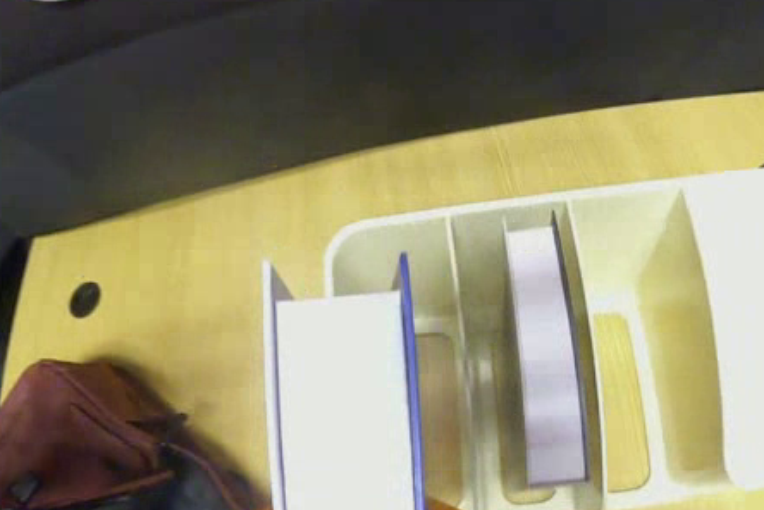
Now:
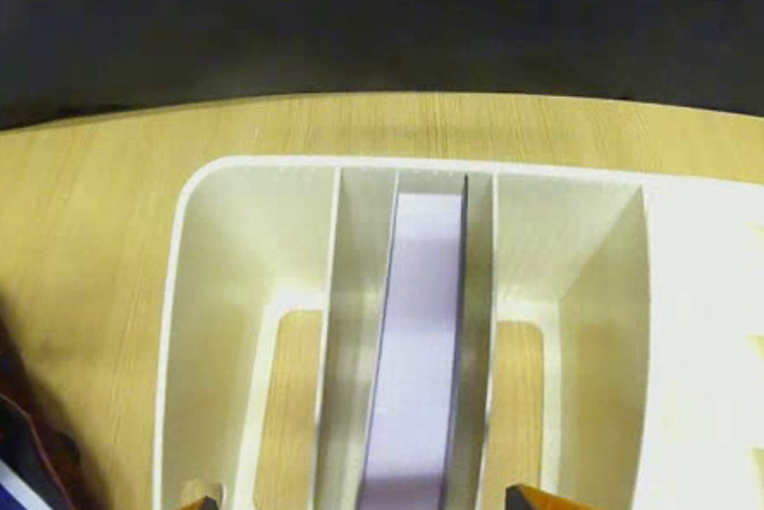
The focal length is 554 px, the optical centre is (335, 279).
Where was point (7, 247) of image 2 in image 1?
[139, 324]
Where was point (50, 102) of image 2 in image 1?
[153, 187]
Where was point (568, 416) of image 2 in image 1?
[659, 379]
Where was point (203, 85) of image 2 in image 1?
[294, 154]
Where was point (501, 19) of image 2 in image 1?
[539, 64]
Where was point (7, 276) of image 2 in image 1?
[148, 350]
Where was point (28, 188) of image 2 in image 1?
[145, 269]
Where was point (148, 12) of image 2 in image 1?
[243, 103]
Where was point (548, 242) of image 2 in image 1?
[617, 241]
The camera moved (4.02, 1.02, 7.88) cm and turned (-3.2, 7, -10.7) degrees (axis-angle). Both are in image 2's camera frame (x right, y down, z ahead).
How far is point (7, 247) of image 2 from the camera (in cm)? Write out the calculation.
Match in image 1: (139, 324)
Lens distortion: too large to triangulate
Depth by eye ≈ 50.3 cm
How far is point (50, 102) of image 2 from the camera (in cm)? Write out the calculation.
Match in image 1: (153, 187)
Lens distortion: too large to triangulate
Depth by eye ≈ 47.7 cm
